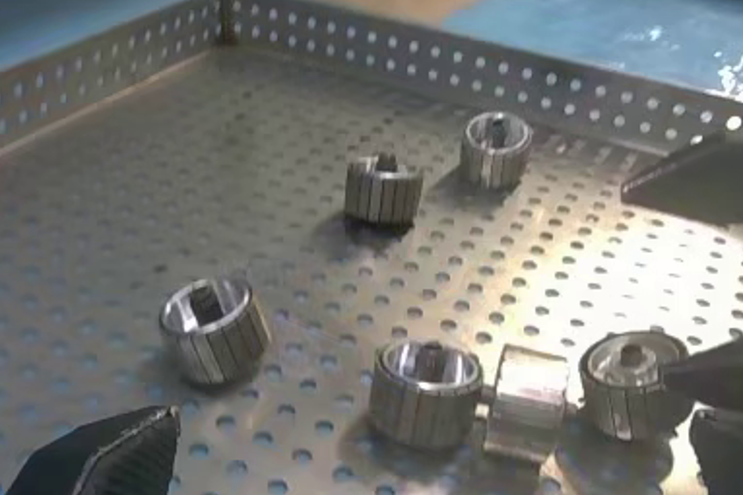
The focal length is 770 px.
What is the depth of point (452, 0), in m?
0.547
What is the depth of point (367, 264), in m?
0.311
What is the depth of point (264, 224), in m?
0.334
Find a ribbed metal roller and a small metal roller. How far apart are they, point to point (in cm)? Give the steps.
Ribbed metal roller: pixel (627, 400), depth ~ 23.9 cm
Small metal roller: pixel (497, 138), depth ~ 37.2 cm
Offset in the image plane ~ 12.3 cm
Depth offset = 37.2 - 23.9 = 13.3 cm
Straight-line distance = sqrt(offset in the image plane**2 + depth offset**2) = sqrt(12.3**2 + 13.3**2) = 18.1 cm
